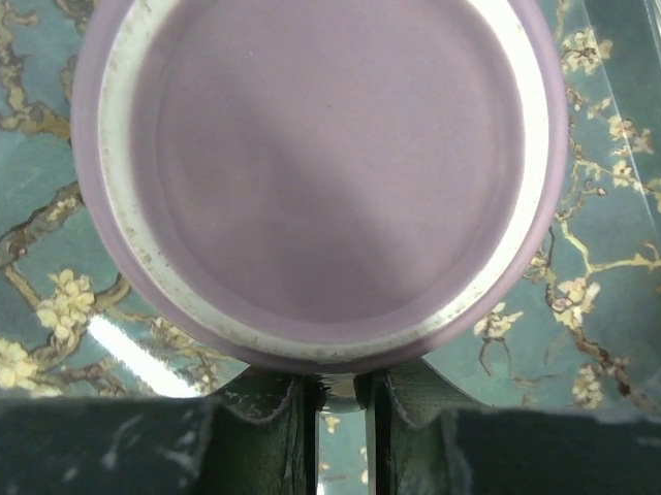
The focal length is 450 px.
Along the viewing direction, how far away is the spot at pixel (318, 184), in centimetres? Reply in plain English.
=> That's 7.4 cm.
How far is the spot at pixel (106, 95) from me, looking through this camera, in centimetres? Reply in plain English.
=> The depth is 7.0 cm.
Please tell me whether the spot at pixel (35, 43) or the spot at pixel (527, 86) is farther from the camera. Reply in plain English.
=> I'd go with the spot at pixel (35, 43).
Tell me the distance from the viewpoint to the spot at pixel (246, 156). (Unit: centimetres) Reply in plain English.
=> That's 7.3 cm.
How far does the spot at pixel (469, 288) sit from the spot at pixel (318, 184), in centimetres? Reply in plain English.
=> Looks like 3.1 cm.
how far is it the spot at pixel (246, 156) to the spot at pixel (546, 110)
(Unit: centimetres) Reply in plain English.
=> 4.9 cm or so.
